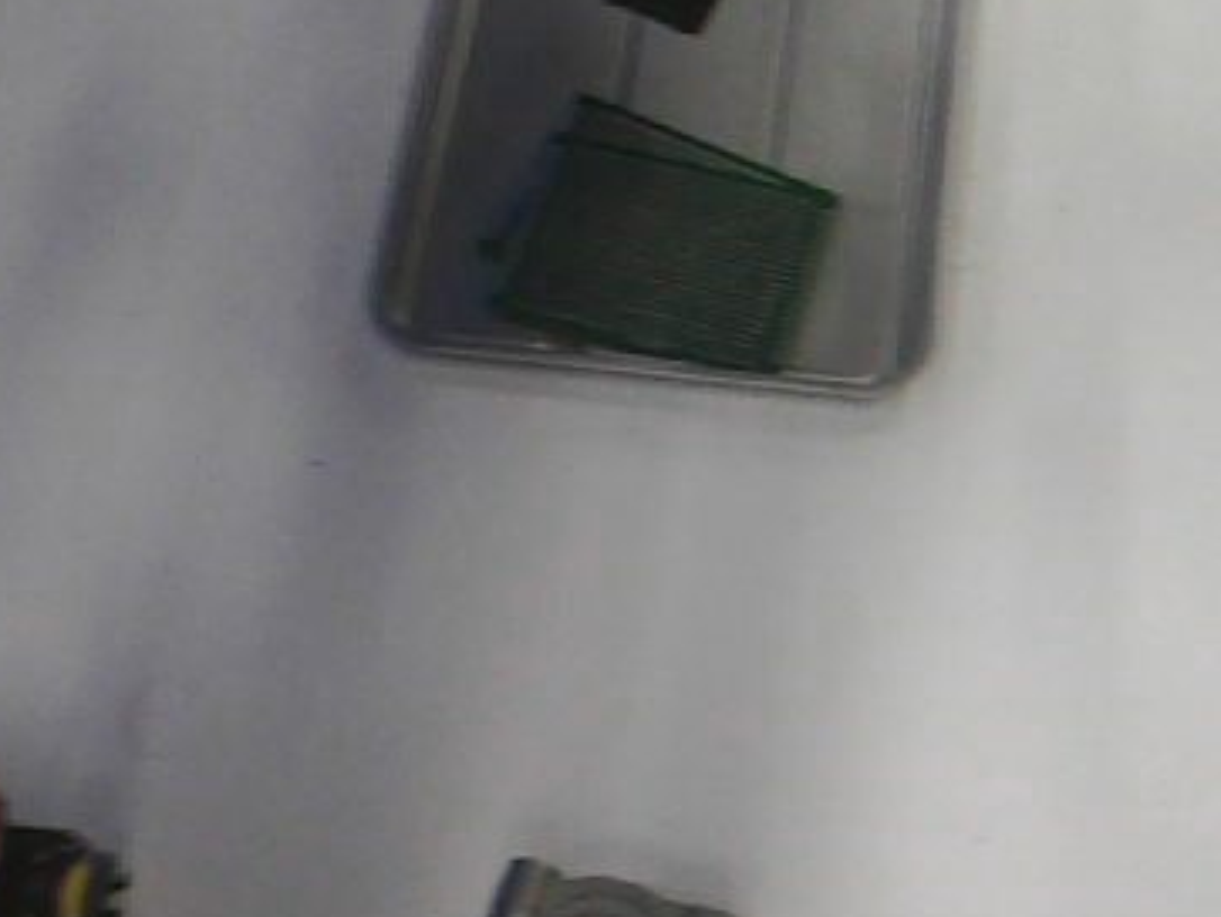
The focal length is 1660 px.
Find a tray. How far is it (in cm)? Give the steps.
Location: (817, 72)
Opposite edges: (409, 138), (939, 186)
Size in the image = √((939 - 409)² + (186 - 138)²) = 532 px
Actual size ≈ 14.8 cm
Depth = focal length × actual size / size in the image = 1660 × 14.8 / 532 = 46.2 cm
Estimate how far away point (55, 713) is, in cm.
40.3
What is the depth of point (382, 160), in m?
0.465
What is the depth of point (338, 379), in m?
0.438
